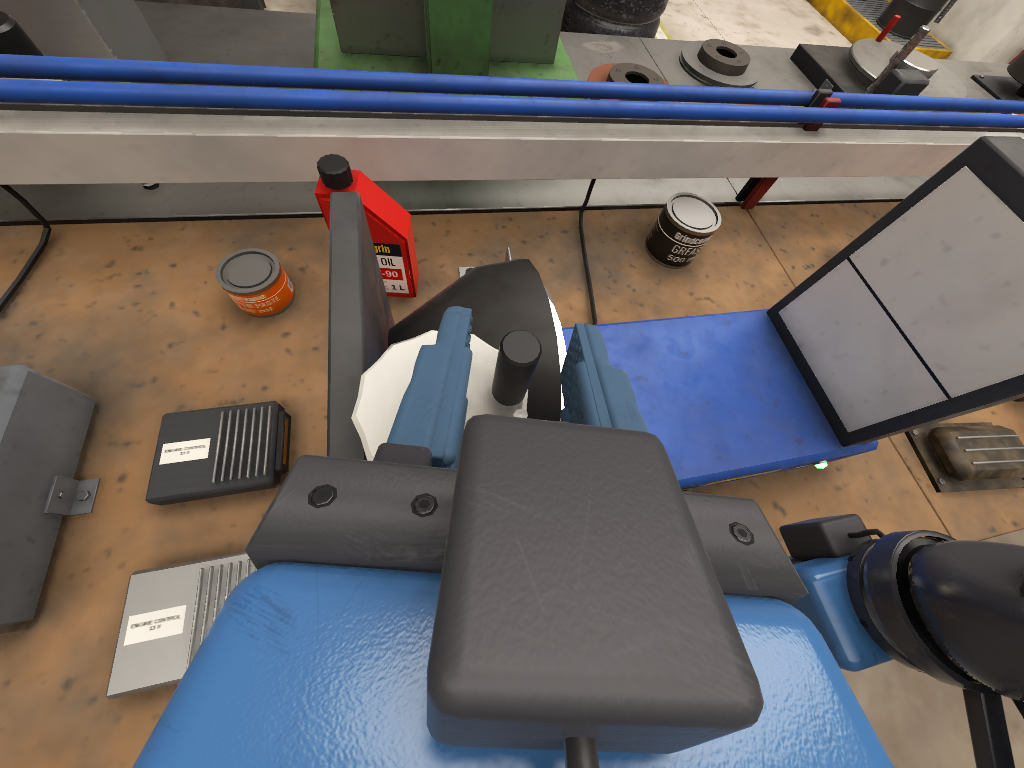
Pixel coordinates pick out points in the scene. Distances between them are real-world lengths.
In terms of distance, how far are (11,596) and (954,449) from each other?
120.4 cm

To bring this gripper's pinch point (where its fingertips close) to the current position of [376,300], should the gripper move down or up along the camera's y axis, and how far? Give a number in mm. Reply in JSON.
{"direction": "up", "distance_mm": 47}

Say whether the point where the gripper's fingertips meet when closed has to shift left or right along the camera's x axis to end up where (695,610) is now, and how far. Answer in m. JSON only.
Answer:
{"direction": "right", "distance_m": 0.016}

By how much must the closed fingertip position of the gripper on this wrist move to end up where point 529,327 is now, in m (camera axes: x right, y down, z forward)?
(0.009, -0.021, 0.094)

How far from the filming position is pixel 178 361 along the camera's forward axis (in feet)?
1.709

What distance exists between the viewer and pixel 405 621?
52mm

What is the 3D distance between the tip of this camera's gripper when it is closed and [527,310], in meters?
0.103

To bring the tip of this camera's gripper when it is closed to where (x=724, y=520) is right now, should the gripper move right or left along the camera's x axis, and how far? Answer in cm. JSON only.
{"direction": "right", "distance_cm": 3.9}

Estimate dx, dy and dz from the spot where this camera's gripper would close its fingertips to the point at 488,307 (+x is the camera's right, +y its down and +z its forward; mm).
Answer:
(-19, -36, 98)

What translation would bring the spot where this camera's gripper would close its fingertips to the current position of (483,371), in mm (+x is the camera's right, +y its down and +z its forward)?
(-16, 11, 19)

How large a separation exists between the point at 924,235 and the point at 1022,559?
0.378 m

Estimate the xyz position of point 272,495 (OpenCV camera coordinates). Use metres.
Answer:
(-0.298, 0.139, 0.463)

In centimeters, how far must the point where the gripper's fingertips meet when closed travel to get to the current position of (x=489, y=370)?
2.6

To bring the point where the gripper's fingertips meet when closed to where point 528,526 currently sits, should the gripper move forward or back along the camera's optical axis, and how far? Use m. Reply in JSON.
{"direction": "back", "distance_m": 0.114}

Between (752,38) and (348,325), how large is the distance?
5027 mm

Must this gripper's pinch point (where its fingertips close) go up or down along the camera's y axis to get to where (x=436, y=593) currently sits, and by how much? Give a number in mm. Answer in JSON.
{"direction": "down", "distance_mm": 48}

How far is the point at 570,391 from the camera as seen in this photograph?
5.70 inches

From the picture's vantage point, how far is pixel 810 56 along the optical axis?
114.3cm

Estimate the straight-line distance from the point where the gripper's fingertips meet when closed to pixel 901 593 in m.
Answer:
0.229

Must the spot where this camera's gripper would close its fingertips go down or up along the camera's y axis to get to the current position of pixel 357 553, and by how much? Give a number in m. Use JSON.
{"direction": "down", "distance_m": 0.044}
